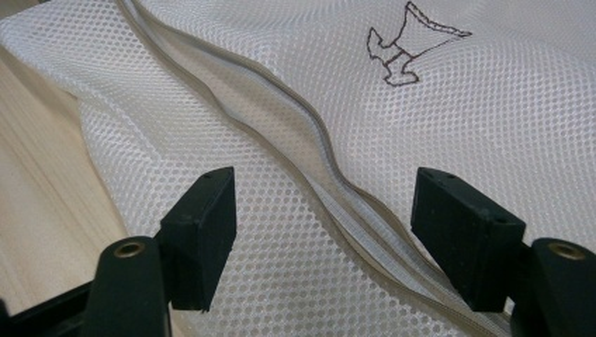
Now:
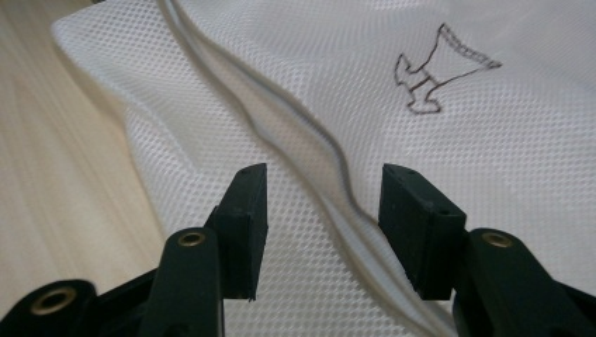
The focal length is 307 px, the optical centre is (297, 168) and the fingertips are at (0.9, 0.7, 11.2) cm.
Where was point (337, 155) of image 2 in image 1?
[317, 129]
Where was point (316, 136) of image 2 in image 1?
[291, 107]
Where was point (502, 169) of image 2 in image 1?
[489, 133]
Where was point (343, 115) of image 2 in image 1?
[318, 88]
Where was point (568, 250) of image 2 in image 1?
[571, 207]
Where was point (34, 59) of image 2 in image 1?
out of view
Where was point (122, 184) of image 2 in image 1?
[78, 184]
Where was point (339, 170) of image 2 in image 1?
[321, 146]
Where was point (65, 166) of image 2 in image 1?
[9, 170]
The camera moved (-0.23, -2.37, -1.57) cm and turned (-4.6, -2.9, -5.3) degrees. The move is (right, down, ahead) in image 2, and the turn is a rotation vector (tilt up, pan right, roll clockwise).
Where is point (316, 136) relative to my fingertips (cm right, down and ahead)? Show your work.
In image 1: (291, 107)
Lens distortion: small
Corrected for the turn = (291, 107) rotated by (4.6, 2.9, 5.3) degrees = (313, 81)
Shift in y = 81 - 136 = -55 px
Pixels from centre = 81 - 168 = -87 px
Depth = (focal length · move down - pixels from centre · move ahead) / shift = (307 · (-2.37) - (-87) · (-1.57)) / (-55) = (-727.59 - 136.59) / (-55) = -864.18 / (-55) = 15.7 cm
Right of the camera = (x - centre x) · depth / focal length = (316 - 297) · 15.7 / 307 = 1.0 cm
Down from the camera = (y - centre y) · depth / focal length = (136 - 168) · 15.7 / 307 = -1.6 cm
Offset = (right, down, depth) - fingertips = (1.0, -1.6, 15.7) - (0.9, 0.7, 11.2) = (0.1, -2.3, 4.5) cm
If I closed now, would that point be between the fingertips? no
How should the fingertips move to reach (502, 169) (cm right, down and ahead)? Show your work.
In image 1: (489, 133)
Lens distortion: small
Corrected for the turn = (489, 133) rotated by (4.6, 2.9, 5.3) degrees = (517, 126)
Shift in y = 126 - 169 = -43 px
Pixels from centre = 126 - 168 = -42 px
Depth = (focal length · move down - pixels from centre · move ahead) / shift = (307 · (-2.37) - (-42) · (-1.57)) / (-43) = (-727.59 - 65.94) / (-43) = -793.53 / (-43) = 18.5 cm
Right of the camera ≈ 12.5 cm
Down from the camera ≈ 0.1 cm
Offset = (right, down, depth) - fingertips = (12.5, 0.1, 18.5) - (0.9, 0.7, 11.2) = (11.6, -0.6, 7.3) cm
If I closed now, would that point be between the fingertips? no
